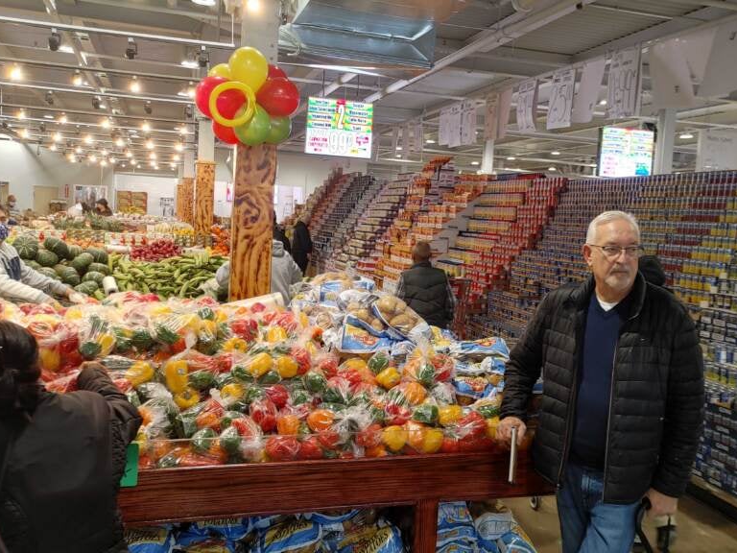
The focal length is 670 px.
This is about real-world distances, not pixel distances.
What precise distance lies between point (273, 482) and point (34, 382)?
3.34 feet

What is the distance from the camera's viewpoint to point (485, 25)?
31.7 feet

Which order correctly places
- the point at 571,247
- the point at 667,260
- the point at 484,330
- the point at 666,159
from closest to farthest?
the point at 667,260
the point at 571,247
the point at 484,330
the point at 666,159

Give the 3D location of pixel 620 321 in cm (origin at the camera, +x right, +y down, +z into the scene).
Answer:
(93, 16, 243)

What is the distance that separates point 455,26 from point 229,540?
853 centimetres

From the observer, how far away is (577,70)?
31.8 ft

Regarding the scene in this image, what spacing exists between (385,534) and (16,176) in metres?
35.8

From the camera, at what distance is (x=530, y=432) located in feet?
9.27

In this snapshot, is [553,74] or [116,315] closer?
[116,315]

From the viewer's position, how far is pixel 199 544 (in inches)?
104

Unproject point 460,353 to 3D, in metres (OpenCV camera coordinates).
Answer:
(0.47, 0.40, 3.45)

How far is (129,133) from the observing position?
24934 mm

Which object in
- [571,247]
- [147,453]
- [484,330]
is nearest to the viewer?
[147,453]

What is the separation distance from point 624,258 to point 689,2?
6.37 metres

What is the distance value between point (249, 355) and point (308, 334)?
0.36 m

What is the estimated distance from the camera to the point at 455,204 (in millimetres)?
9417

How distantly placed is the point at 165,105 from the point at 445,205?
15501 mm

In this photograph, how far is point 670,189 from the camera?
20.5 ft

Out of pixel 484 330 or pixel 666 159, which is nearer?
pixel 484 330

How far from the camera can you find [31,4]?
10417mm

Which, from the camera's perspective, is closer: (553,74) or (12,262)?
(12,262)

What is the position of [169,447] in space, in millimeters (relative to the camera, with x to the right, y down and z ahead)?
(-718, 620, 2477)

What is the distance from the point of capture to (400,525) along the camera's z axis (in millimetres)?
2844
